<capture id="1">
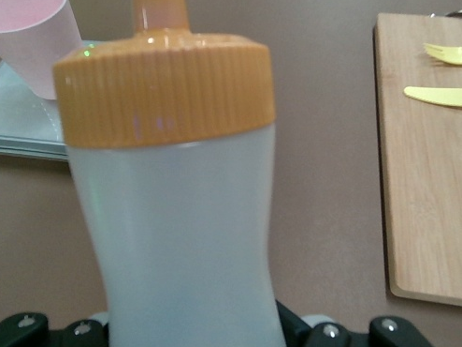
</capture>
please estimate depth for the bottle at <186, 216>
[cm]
8.2
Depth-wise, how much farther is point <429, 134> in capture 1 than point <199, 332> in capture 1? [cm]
22.9
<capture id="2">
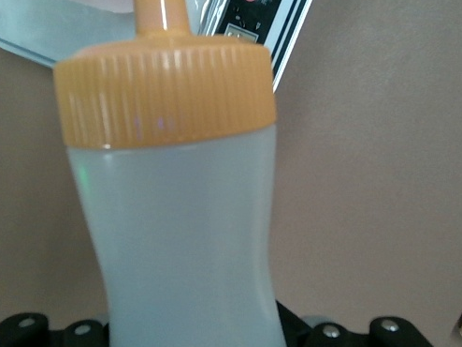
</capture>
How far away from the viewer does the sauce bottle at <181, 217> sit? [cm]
8.8
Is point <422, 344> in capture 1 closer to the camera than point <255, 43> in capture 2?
yes
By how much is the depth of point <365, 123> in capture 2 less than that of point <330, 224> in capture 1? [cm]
4.1
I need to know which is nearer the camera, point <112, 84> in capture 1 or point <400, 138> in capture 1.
point <112, 84> in capture 1
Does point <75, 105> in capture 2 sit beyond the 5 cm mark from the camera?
yes
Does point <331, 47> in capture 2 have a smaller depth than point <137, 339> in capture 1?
no
